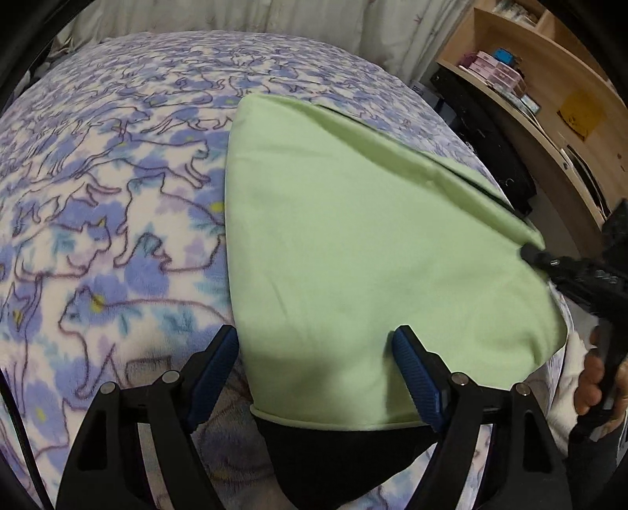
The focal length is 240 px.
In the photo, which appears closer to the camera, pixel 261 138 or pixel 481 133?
pixel 261 138

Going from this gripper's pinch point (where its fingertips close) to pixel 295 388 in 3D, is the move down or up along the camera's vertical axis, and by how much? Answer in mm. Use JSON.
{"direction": "down", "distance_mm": 23}

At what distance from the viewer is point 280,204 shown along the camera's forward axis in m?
0.149

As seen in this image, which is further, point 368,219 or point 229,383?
point 368,219

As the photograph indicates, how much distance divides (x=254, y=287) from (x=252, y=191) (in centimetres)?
6.7

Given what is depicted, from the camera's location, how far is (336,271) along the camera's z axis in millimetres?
133

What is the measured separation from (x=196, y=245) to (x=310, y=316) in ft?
0.325

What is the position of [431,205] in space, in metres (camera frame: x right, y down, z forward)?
(0.097, -0.050, 0.177)

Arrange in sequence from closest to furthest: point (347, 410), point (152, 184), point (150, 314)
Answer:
point (347, 410)
point (150, 314)
point (152, 184)

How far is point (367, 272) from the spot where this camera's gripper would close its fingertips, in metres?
0.045

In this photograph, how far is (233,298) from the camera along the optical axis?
4.93 inches

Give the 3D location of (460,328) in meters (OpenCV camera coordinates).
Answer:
(0.096, 0.041, 0.132)

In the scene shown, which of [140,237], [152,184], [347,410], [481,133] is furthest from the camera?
[481,133]

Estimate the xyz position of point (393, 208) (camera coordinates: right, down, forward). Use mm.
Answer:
(59, -42, 166)

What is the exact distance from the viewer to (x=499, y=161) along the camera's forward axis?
27.31 inches

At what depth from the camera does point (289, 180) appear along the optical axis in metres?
0.158

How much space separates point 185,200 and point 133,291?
0.087 m

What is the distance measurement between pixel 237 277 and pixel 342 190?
9.3 cm

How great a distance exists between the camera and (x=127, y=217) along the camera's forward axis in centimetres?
14.7

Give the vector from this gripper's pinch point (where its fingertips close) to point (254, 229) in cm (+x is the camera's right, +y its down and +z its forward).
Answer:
(-3.4, -5.6, 1.0)

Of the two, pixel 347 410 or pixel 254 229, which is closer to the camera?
pixel 347 410

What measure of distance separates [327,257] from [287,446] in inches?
4.12

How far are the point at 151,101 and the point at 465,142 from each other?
113.0 centimetres

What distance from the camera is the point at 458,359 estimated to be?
0.398ft

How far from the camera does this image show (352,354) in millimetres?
112

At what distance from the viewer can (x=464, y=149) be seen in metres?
0.508

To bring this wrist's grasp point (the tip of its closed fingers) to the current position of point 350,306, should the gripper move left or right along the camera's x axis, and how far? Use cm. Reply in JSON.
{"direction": "right", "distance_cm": 2.0}
